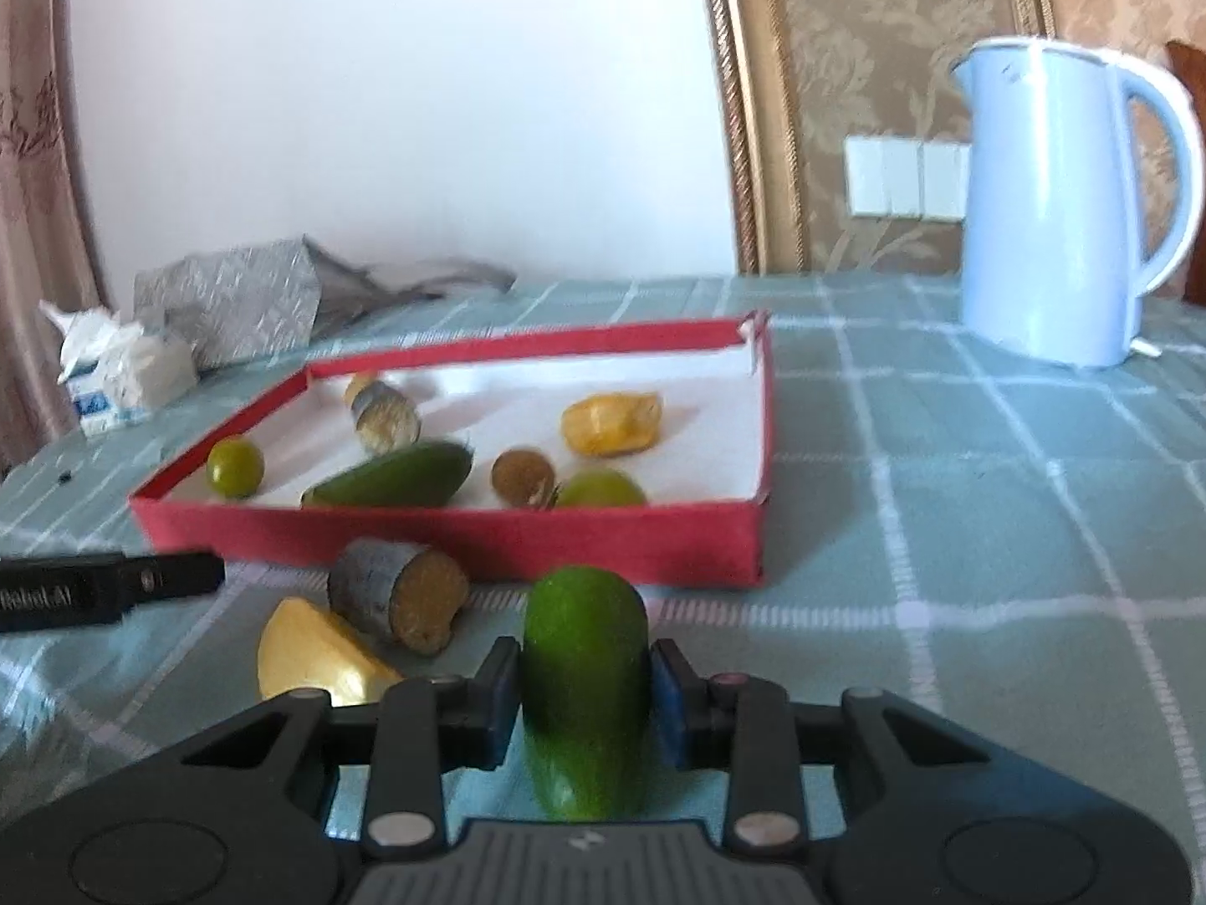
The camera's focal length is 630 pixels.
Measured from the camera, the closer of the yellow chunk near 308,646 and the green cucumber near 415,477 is the yellow chunk.
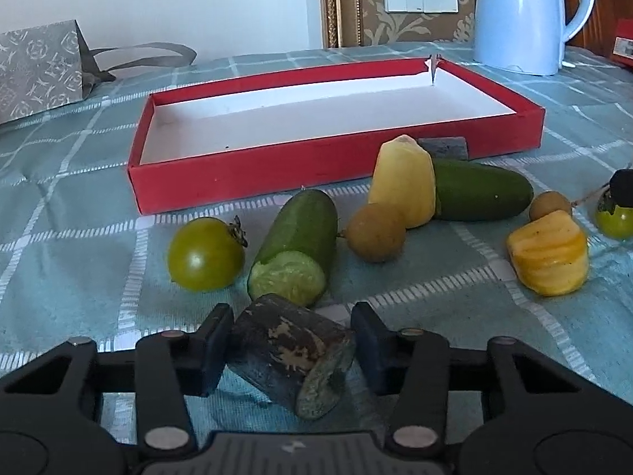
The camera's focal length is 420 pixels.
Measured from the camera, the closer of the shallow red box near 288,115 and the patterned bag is the shallow red box.
